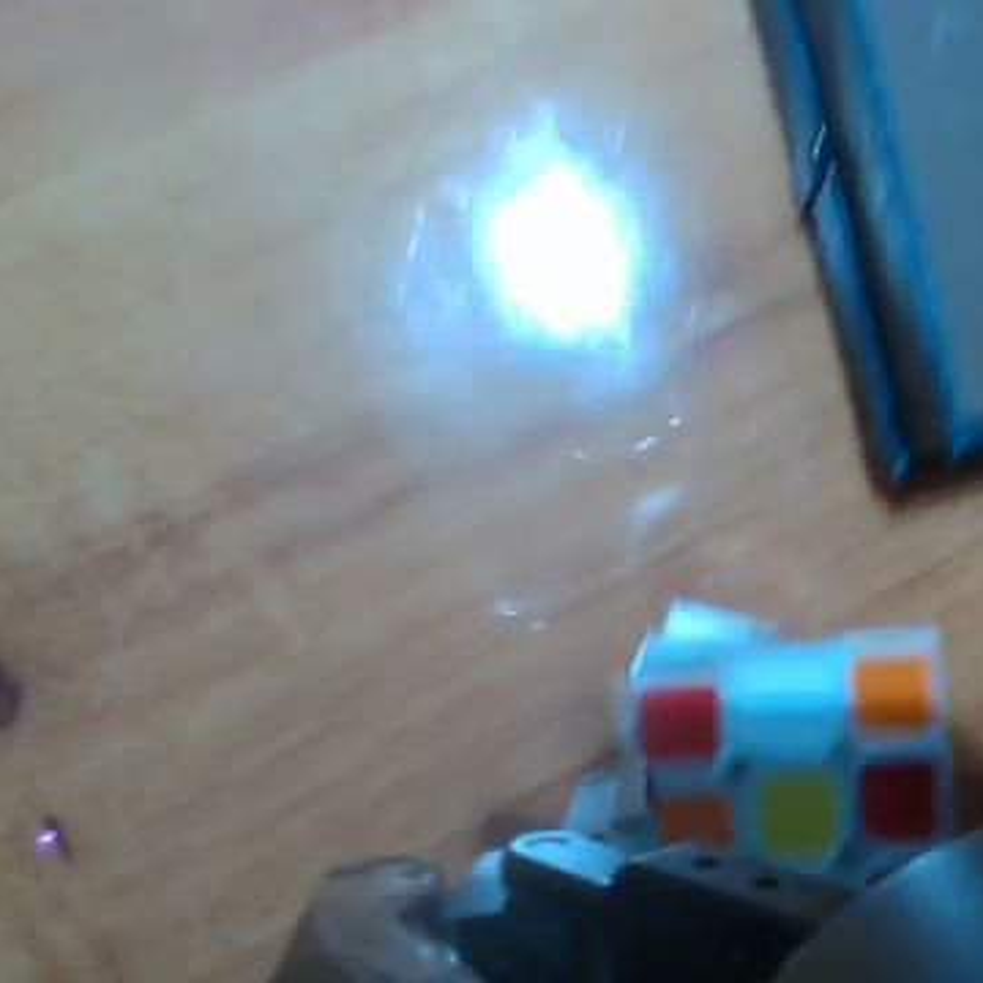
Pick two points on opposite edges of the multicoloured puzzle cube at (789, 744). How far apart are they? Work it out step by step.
Actual size ≈ 5.7 cm
Edges: (631, 729), (949, 760)
Apparent size = sqrt((949 - 631)^2 + (760 - 729)^2) = 320 px
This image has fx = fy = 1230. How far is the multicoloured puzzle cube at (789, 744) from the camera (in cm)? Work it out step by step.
Depth = focal length * actual size / apparent size = 1230 * 5.7 / 320 = 21.9 cm
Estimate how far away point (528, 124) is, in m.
0.314
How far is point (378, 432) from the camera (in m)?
0.313
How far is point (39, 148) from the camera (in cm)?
30.6
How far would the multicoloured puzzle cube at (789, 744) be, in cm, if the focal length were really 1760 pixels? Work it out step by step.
Depth = focal length * actual size / apparent size = 1760 * 5.7 / 320 = 31.4 cm
